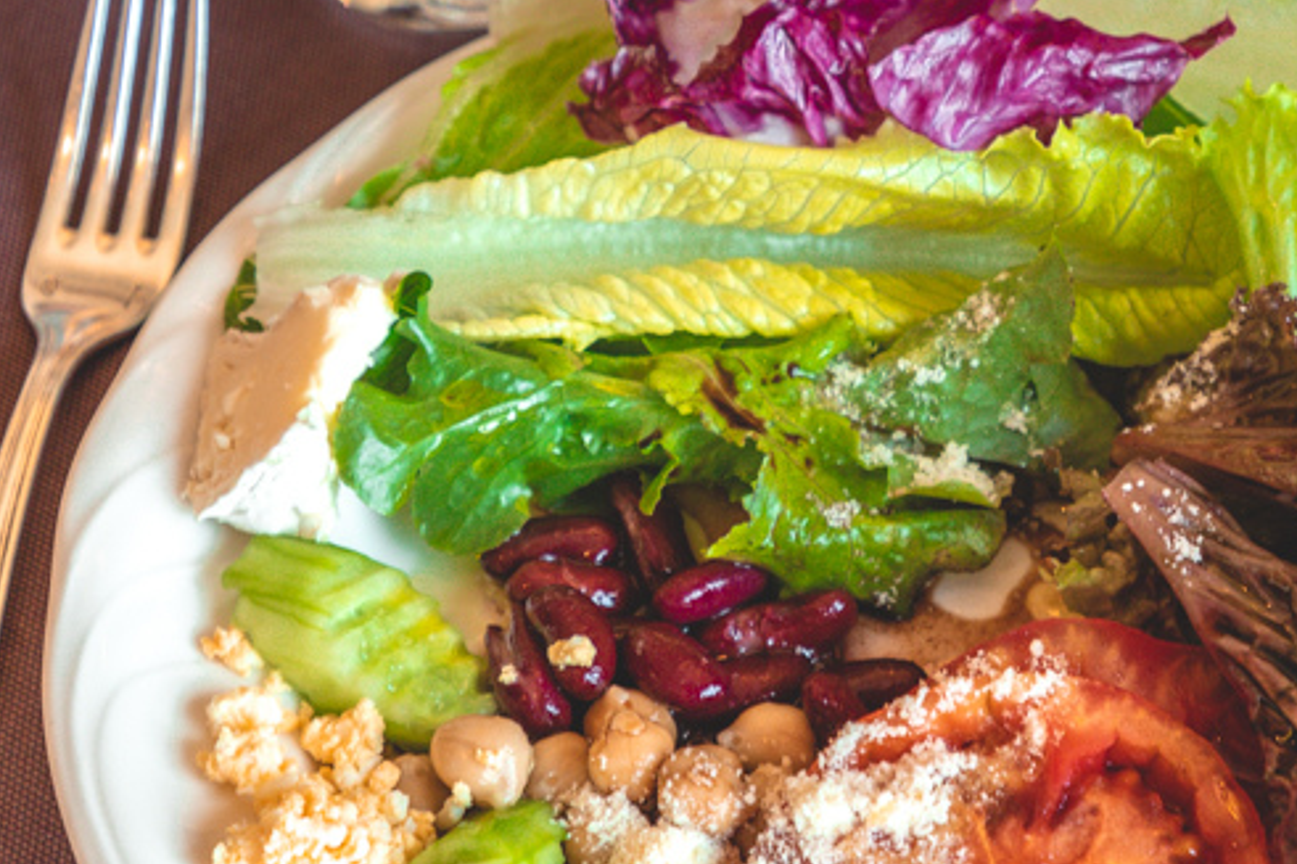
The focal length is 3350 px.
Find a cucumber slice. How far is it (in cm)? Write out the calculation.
Position in the image: (355, 635)
Endpoints: (236, 561), (492, 709)
Span in the image = sqrt((492 - 236)**2 + (709 - 561)**2) = 296 px
Real span ~ 3.9 cm
Distance from the camera = focal length * real span / span in the image = 3350 * 3.9 / 296 = 44.1 cm
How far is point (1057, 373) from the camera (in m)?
0.461
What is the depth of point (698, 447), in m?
0.465
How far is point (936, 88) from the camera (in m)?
0.467
